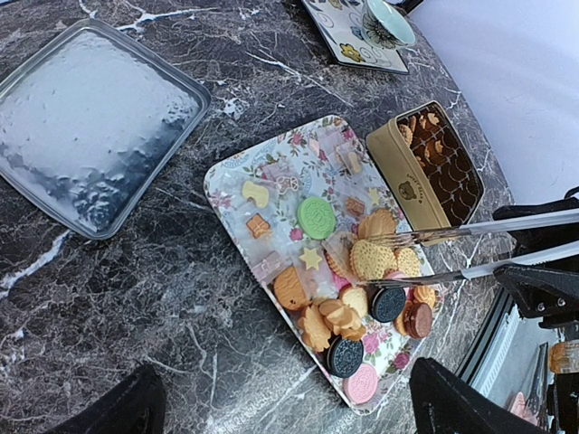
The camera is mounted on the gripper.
Operator: Would you say the cookies at <368, 259> is less than 40 centimeters from the gripper's fingertips?
Robot: yes
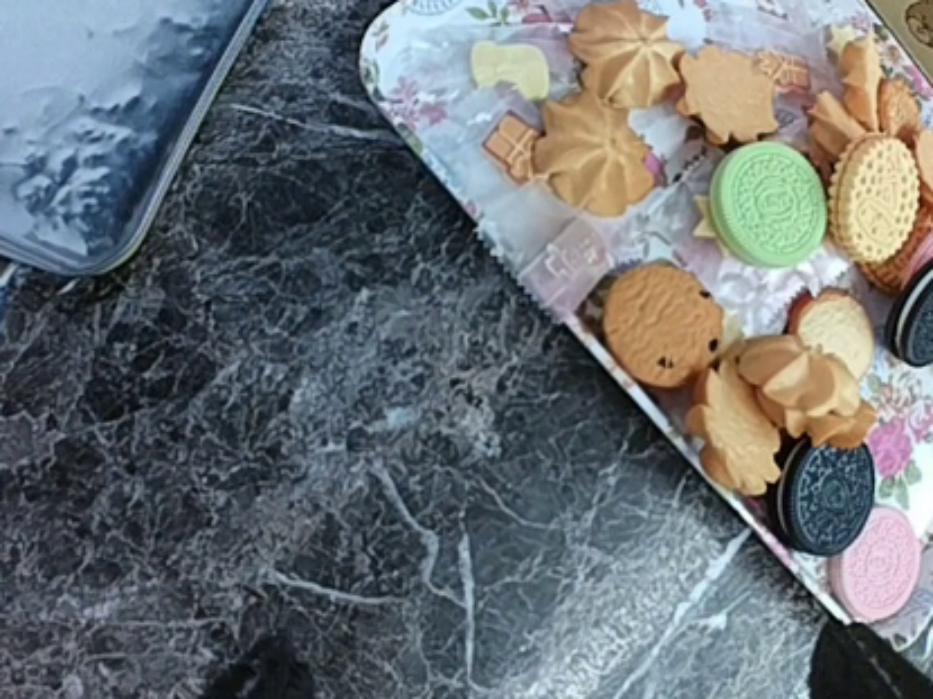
Operator: Would you say the flowery tray at <430, 12> is less than 30 centimeters from the gripper's fingertips?
Robot: yes
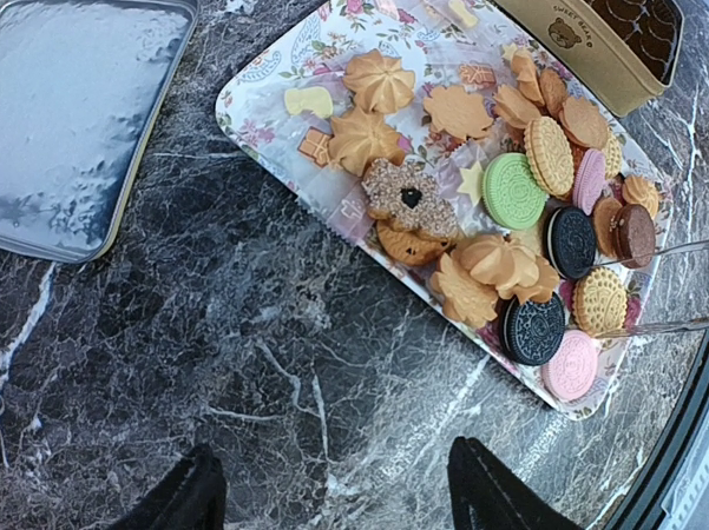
Operator: Would you say the flowery tray at <257, 81> is less than 40 centimeters from the gripper's fingertips?
Robot: yes
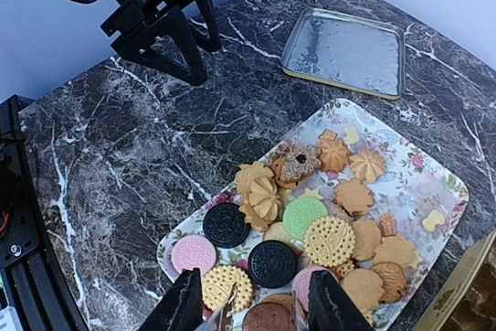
Operator: Would you say the gold tin at <464, 289> is less than 10 centimeters from the gripper's fingertips?
Robot: no
